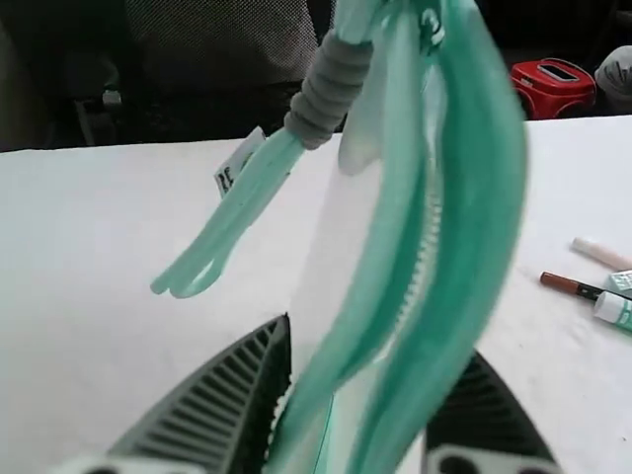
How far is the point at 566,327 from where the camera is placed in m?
0.324

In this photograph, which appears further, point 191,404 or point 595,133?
point 595,133

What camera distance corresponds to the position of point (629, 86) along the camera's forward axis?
60.46 inches

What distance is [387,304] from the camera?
104 millimetres

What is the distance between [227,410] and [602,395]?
0.282 m

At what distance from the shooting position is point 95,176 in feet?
1.382

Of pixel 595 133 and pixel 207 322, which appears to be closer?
pixel 207 322

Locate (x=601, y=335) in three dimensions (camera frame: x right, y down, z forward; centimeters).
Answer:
(20.4, 6.9, 32.0)

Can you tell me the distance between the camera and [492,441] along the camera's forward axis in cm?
8.4

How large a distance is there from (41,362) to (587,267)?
41.0 cm

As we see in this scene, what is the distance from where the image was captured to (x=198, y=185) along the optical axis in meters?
0.422

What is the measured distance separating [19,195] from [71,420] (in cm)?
23.9

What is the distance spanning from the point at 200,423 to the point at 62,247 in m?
0.311

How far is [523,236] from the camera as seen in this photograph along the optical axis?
0.403 metres

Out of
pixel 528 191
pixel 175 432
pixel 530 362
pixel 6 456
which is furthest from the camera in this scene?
pixel 528 191

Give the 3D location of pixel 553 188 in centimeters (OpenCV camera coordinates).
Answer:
(24.8, -5.3, 47.0)

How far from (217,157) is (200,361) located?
0.247 meters

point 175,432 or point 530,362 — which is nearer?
point 175,432

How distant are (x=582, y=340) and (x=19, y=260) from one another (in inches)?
16.17

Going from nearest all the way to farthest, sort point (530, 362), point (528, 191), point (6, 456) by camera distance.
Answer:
point (6, 456), point (530, 362), point (528, 191)

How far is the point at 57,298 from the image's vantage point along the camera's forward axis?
0.305 m

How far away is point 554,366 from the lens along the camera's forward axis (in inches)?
11.67

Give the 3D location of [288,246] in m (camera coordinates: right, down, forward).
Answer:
(-0.023, 0.006, 0.363)
